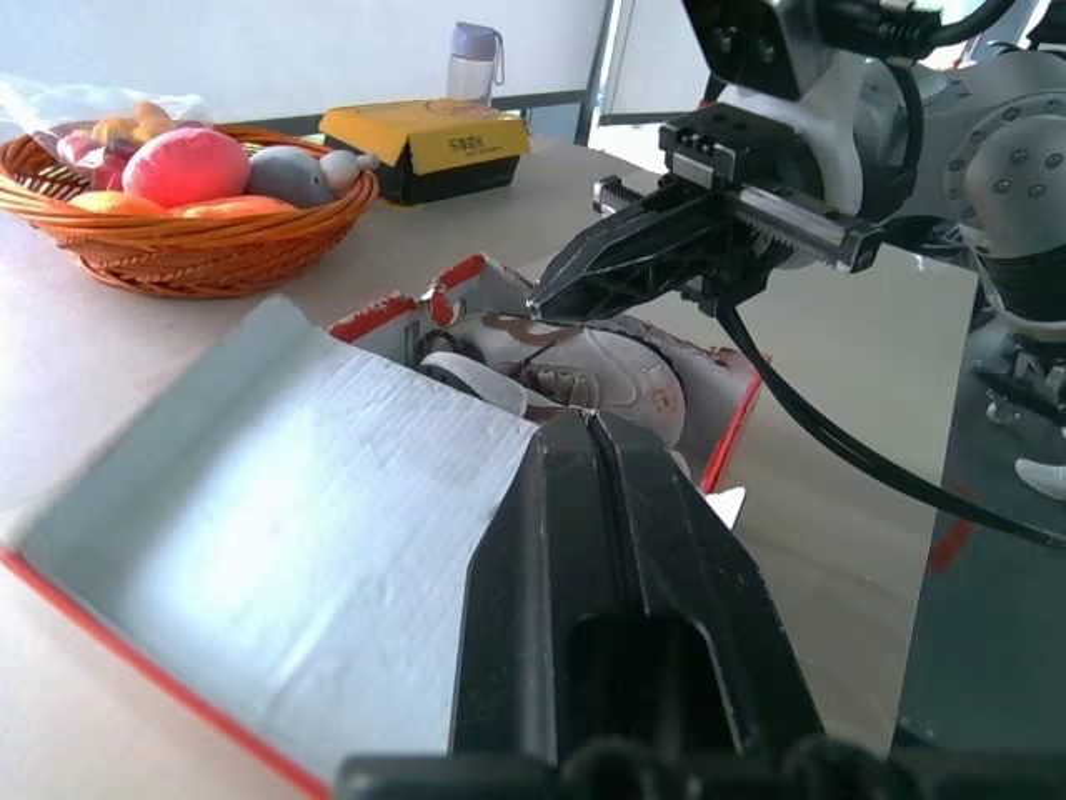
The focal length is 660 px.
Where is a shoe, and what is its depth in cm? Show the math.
Pixel: (583, 367)
Opposite edges: (463, 318), (684, 407)
Span in pixels = sqrt((684 - 463)^2 + (407 - 318)^2) = 238 px
True span: about 12.9 cm
Distance = focal length * true span / span in pixels = 660 * 12.9 / 238 = 35.8 cm
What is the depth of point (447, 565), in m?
0.238
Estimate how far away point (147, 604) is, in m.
0.227
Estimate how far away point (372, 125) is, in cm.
65.2
